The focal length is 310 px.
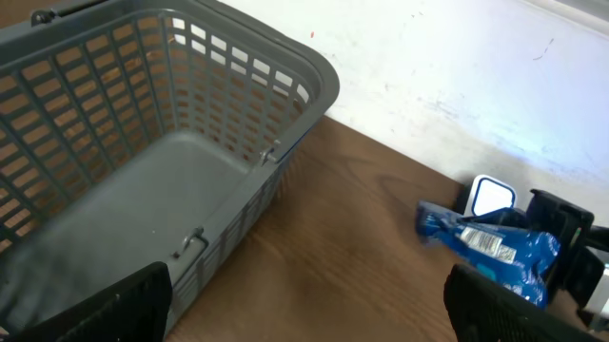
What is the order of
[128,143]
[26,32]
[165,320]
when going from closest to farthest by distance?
[165,320], [26,32], [128,143]

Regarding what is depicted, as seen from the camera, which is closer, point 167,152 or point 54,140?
point 54,140

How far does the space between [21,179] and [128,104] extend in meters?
0.162

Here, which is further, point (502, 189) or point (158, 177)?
point (502, 189)

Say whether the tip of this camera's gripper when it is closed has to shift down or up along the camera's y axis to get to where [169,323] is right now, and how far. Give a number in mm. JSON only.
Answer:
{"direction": "down", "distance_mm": 151}

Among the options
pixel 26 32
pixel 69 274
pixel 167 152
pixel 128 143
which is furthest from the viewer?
pixel 167 152

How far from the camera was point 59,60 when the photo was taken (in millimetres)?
337

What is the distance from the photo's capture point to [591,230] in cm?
29.8

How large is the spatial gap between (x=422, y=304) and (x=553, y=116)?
0.383 metres

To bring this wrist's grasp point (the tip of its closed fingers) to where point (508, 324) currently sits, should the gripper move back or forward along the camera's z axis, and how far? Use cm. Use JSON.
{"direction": "back", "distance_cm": 2.8}

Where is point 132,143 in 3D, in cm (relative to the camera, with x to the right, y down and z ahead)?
(-28.3, -4.5, 50.0)

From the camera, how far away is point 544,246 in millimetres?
246

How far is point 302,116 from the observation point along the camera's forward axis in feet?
1.000

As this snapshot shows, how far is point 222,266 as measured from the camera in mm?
478

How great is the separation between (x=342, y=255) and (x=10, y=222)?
0.476 metres

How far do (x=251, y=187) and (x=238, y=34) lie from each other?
0.239 metres

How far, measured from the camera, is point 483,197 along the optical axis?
57.0cm

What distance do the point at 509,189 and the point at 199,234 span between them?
0.582 m

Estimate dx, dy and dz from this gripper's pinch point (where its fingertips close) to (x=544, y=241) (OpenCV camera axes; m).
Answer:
(0.193, 0.023, 0.151)

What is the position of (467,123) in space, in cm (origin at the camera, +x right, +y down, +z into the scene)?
(30.9, -9.1, 58.8)

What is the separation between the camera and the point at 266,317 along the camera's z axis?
0.448m

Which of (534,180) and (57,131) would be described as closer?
(57,131)

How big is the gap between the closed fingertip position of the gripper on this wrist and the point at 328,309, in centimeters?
41.9

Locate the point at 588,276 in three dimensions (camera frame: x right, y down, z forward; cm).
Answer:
(22.5, 8.4, 24.4)

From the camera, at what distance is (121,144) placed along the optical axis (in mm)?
482

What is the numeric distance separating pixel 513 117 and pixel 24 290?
0.786 metres

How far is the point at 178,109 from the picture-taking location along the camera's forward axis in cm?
53.8
